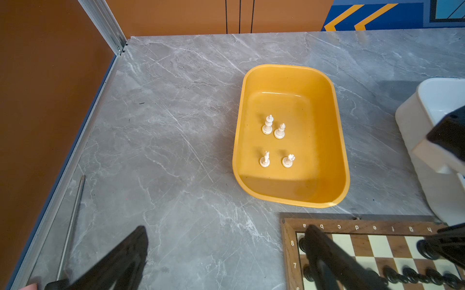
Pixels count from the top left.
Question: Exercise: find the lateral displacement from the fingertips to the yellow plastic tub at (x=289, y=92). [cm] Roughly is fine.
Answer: 14 cm right to line up with the yellow plastic tub at (x=289, y=92).

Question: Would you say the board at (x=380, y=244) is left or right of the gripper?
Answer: For the board at (x=380, y=244), it's right.

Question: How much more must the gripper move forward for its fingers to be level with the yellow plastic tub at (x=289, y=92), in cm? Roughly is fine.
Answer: I'd say 31 cm.

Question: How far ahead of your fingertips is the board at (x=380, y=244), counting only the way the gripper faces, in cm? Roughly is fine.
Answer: About 8 cm.

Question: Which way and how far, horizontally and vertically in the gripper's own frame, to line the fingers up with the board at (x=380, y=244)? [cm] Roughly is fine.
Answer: The alignment correction needed for the board at (x=380, y=244) in the gripper frame is 22 cm right and 14 cm down.

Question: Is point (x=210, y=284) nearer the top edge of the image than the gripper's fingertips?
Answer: No.

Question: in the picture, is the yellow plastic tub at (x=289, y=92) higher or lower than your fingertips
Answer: In the picture, the yellow plastic tub at (x=289, y=92) appears higher than the fingertips.

